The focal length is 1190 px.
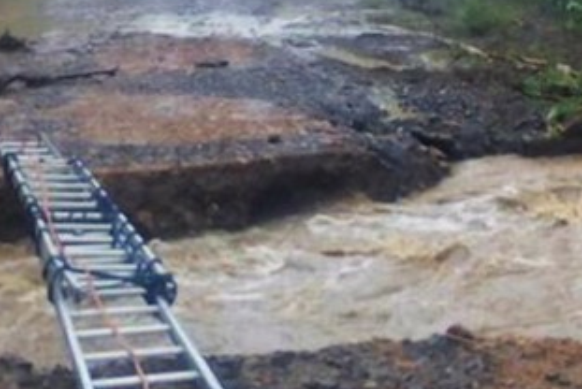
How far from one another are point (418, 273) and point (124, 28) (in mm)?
11832

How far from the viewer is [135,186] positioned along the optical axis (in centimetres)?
784

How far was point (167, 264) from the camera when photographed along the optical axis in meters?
7.10

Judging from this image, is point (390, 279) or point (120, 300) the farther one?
point (390, 279)

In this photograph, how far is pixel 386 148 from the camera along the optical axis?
910cm

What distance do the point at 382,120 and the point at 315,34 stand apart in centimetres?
745

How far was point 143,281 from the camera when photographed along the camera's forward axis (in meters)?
5.39

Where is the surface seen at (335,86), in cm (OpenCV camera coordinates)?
(44, -107, 1179)

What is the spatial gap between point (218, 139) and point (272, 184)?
0.77 meters

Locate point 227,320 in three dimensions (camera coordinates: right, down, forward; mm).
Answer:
(-336, 660, 6274)

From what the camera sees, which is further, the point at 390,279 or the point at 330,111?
the point at 330,111

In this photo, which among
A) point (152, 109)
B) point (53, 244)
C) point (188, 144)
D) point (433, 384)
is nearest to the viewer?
point (433, 384)

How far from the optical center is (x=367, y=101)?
11.0 metres

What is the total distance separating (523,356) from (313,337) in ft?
4.21

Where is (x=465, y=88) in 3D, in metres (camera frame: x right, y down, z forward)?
(1.73, -1.06, 11.91)

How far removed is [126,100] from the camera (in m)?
10.8

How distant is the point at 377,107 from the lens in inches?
423

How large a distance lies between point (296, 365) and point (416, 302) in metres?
1.71

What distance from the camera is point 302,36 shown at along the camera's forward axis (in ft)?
56.2

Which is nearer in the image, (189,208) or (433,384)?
(433,384)

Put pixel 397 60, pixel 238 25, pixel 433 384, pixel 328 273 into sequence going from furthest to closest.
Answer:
pixel 238 25 > pixel 397 60 > pixel 328 273 > pixel 433 384

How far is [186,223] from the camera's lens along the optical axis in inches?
306

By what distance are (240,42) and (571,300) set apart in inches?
371
